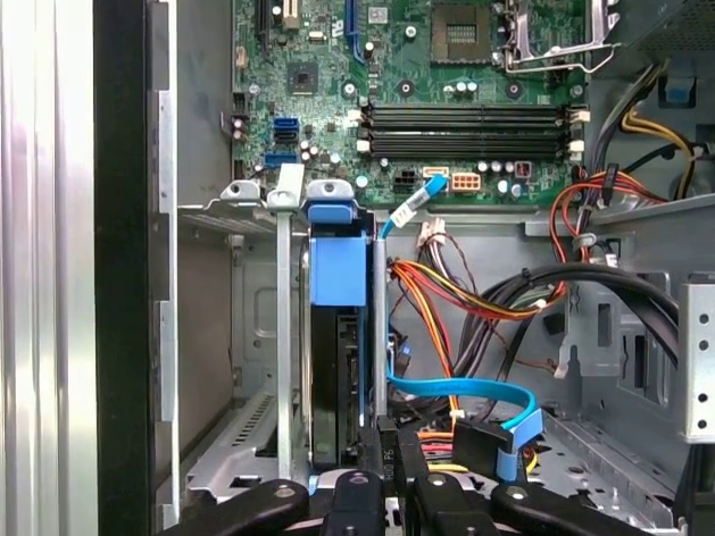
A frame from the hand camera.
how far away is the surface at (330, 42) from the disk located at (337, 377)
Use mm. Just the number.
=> 242
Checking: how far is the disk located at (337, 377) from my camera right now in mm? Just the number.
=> 178
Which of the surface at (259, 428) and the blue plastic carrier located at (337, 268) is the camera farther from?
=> surface at (259, 428)
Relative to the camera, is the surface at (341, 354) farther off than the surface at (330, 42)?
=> no
